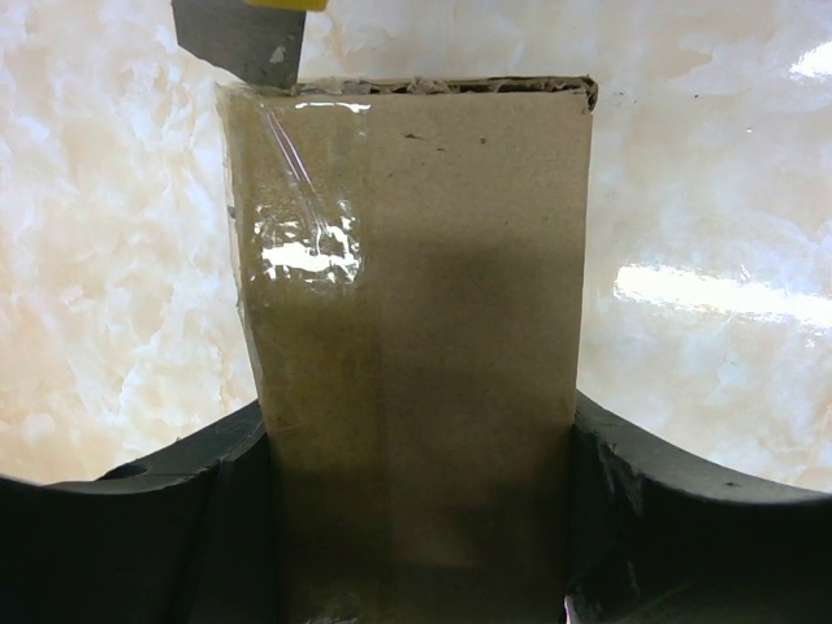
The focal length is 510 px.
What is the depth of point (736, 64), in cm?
16.3
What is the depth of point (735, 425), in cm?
18.4
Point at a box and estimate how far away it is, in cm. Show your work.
Position in the image: (411, 213)
Edge pixels: (250, 351), (576, 351)
Span in the image = 576 − 250 = 326 px
Real span ≈ 5.8 cm
Distance = focal length × real span ÷ span in the image = 510 × 5.8 ÷ 326 = 9.1 cm
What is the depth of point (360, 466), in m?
0.093
